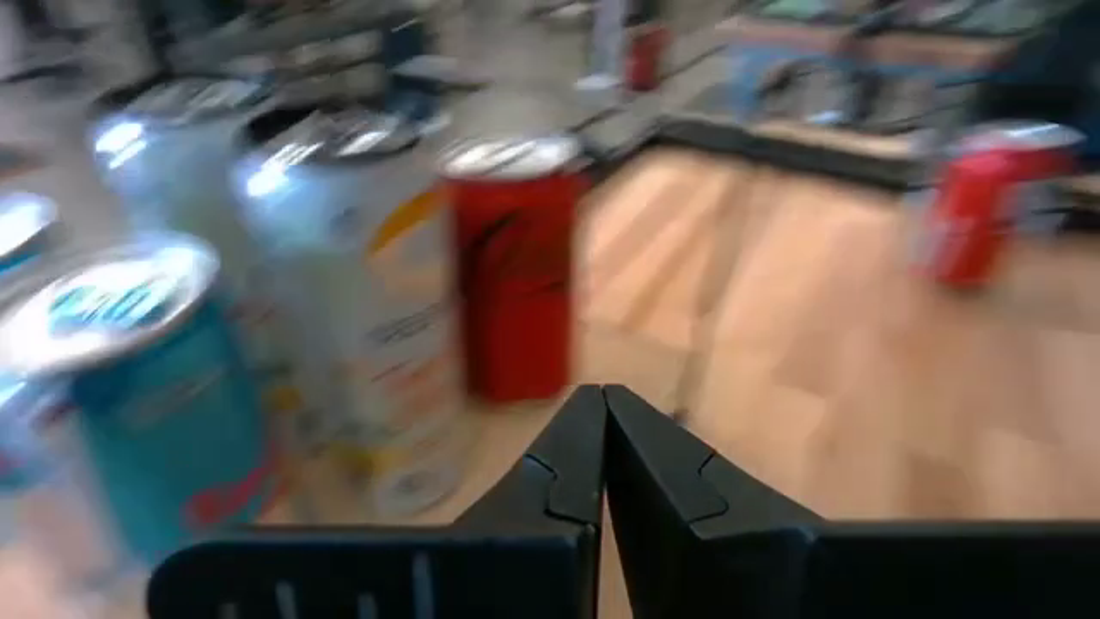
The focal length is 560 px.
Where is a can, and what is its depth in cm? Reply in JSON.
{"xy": [349, 217], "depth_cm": 14.8}
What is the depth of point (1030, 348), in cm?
40.1
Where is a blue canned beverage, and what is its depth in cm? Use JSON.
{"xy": [28, 214], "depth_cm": 16.0}
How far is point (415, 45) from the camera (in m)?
3.32
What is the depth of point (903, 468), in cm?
31.2
